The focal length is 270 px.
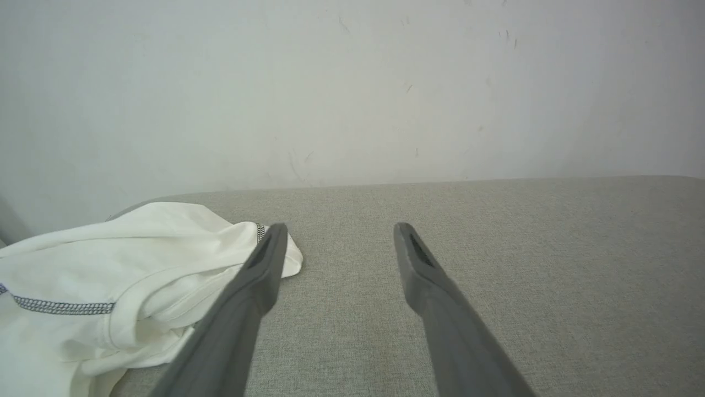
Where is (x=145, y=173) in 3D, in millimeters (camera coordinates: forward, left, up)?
(604, 456, 39)

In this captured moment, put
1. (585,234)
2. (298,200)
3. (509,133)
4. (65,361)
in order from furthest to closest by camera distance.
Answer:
(509,133), (298,200), (585,234), (65,361)

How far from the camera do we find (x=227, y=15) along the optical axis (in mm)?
441

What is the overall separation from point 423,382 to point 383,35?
19.11 inches

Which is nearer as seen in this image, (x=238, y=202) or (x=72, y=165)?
(x=238, y=202)

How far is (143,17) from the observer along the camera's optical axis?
1.436 ft

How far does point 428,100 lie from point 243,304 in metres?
0.533

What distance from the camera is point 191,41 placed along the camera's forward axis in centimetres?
46.1

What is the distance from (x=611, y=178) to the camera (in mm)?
437

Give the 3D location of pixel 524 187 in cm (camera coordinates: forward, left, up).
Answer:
(42.1, -27.3, 0.7)

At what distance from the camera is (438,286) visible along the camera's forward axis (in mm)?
74

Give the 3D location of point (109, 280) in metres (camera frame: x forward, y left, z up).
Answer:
(0.197, 0.178, -0.066)

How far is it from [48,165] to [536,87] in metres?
1.046

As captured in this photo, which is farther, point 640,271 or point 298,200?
point 298,200

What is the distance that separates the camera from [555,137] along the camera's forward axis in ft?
1.880

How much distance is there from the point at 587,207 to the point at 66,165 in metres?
0.988

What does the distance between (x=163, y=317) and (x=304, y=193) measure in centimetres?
26.6

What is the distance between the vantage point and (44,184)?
61.2 centimetres

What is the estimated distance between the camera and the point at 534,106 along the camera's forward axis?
53.5cm

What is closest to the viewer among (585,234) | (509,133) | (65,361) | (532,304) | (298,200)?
(65,361)

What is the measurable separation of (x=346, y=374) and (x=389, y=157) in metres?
0.456

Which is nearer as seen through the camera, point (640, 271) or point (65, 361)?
point (65, 361)

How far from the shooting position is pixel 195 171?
60.3 cm
